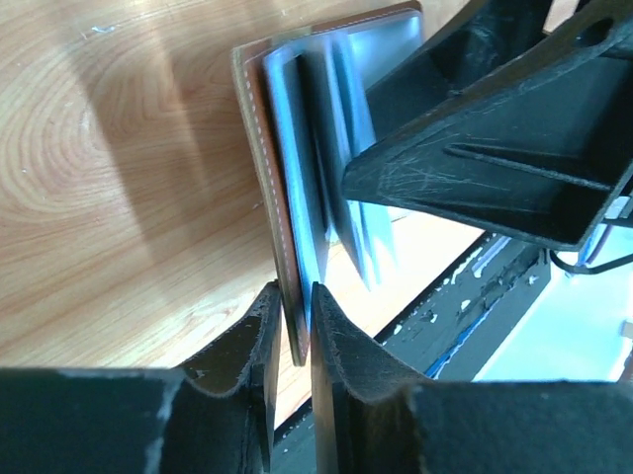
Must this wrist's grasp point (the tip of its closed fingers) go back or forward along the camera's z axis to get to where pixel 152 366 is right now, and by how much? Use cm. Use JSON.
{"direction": "forward", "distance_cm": 2.0}

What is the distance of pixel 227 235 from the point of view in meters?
0.181

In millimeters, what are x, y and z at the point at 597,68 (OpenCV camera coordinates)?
(78, -47, 121)

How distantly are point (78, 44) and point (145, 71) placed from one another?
2.2 cm

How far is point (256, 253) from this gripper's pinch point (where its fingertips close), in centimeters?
5.0

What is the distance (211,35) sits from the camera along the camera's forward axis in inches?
6.20

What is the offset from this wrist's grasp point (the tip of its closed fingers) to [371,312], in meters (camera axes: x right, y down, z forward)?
(0.040, 0.027, 0.111)

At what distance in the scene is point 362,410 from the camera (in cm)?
4.3

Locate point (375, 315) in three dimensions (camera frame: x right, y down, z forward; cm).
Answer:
(3.6, 4.8, 26.4)

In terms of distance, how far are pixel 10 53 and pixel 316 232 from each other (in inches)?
4.12

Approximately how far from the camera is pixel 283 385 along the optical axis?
0.729ft

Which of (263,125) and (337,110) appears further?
(337,110)

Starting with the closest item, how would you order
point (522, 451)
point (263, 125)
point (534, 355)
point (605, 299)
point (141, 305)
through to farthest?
point (522, 451) → point (263, 125) → point (141, 305) → point (534, 355) → point (605, 299)

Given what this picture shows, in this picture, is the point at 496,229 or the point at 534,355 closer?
the point at 496,229

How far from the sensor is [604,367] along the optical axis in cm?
73.7

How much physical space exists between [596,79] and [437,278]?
0.653 feet

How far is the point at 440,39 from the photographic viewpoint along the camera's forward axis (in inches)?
6.64

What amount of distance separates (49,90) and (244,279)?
10.3cm

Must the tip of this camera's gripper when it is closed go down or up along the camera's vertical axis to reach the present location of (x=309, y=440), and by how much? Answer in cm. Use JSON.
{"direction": "down", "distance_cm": 10.0}

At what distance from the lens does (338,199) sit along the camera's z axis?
15.1 centimetres

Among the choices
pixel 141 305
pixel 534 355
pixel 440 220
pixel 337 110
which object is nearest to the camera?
pixel 337 110

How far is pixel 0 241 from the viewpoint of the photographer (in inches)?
4.96

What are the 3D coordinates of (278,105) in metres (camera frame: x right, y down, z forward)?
(-0.010, -0.035, 0.112)

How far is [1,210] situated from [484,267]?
1.065 ft

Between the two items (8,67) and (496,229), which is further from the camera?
(496,229)

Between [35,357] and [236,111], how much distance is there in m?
0.116

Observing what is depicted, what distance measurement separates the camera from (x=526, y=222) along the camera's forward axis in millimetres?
147
